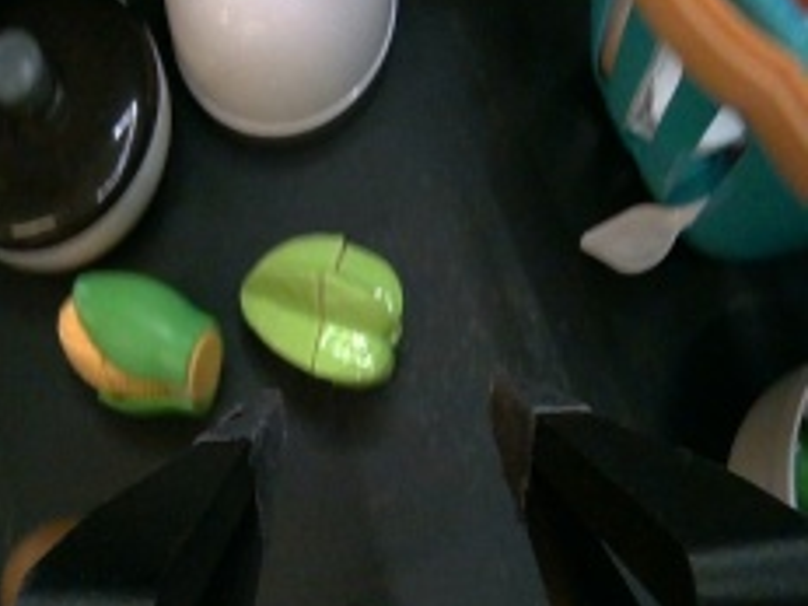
Prompt: Guess the length of the green fruit. Answer in a sentence.
Response: The longest measurement of the green fruit is around 7.0 cm.

